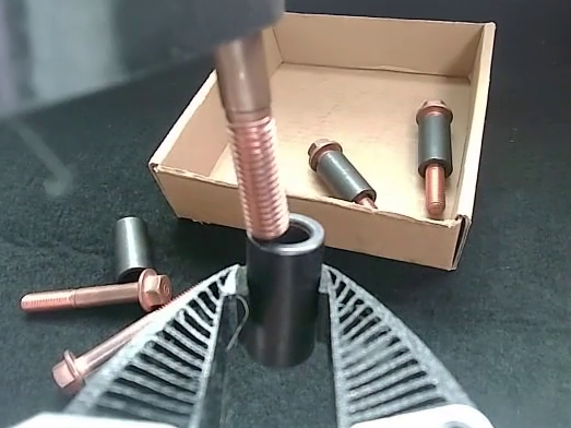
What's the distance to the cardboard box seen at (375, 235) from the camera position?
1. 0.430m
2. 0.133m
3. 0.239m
3

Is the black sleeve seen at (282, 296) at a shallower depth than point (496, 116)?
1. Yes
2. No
1

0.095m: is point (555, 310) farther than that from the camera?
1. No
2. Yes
2

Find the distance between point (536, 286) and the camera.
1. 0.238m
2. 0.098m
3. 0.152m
1

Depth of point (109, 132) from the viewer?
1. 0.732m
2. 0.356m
2

